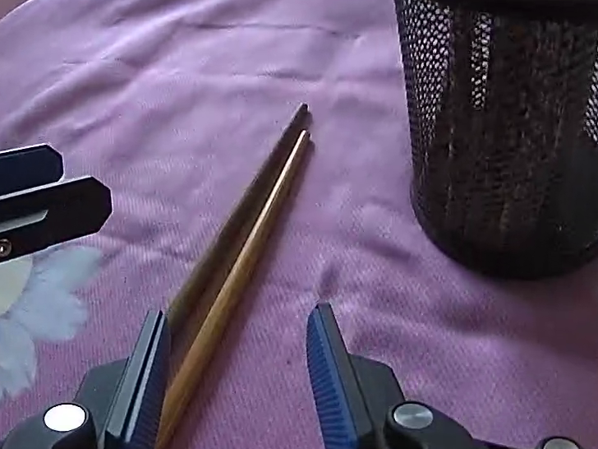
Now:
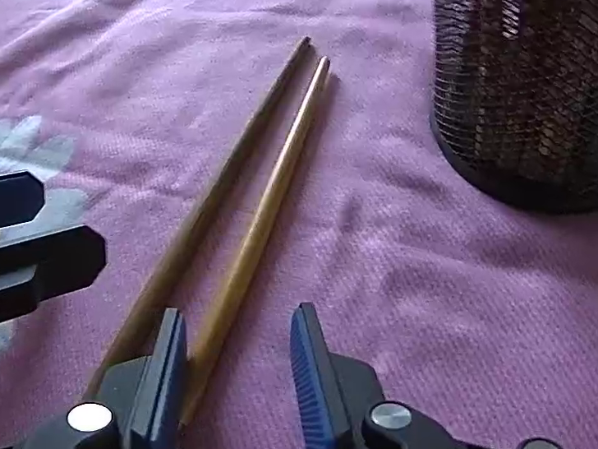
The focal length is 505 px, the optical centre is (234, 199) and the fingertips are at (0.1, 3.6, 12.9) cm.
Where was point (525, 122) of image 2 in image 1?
[488, 198]
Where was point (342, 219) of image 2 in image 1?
[321, 284]
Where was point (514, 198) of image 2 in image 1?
[480, 265]
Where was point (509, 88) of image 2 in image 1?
[475, 165]
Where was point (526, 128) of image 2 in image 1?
[488, 204]
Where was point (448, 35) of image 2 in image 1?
[419, 116]
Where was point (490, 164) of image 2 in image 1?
[457, 236]
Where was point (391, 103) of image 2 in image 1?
[375, 172]
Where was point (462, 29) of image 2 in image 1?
[434, 109]
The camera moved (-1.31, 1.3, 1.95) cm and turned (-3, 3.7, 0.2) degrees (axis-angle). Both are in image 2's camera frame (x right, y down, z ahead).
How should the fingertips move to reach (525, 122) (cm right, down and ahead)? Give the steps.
Same point in image 1: (488, 198)
Lens distortion: too large to triangulate
Estimated depth: about 11.3 cm
Right of the camera: about 7.5 cm
Down from the camera: about -2.0 cm
Offset = (right, down, depth) - fingertips = (7.5, -2.0, 11.3) - (0.1, 3.6, 12.9) = (7.4, -5.6, -1.6) cm
Between the fingers? no
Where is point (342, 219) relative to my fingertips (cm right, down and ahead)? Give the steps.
Same point in image 1: (321, 284)
Lens distortion: small
With the camera's turn undone = (321, 284) rotated by (3, -3.7, -0.2) degrees = (287, 256)
Parallax in x = 287 - 342 = -55 px
Pixels from centre = 287 - 234 = 53 px
Depth = (focal length * move right - pixels from centre * move ahead) / parallax = (505 * (-1.31) - 53 * 1.95) / (-55) = (-661.55 - 103.35) / (-55) = -764.9 / (-55) = 13.9 cm
Right of the camera = (x - centre x) * depth / focal length = (342 - 234) * 13.9 / 505 = 3.0 cm
Down from the camera = (y - centre y) * depth / focal length = (219 - 199) * 13.9 / 505 = 0.6 cm
Offset = (right, down, depth) - fingertips = (3.0, 0.6, 13.9) - (0.1, 3.6, 12.9) = (2.9, -3.0, 1.0) cm
Between the fingers? no
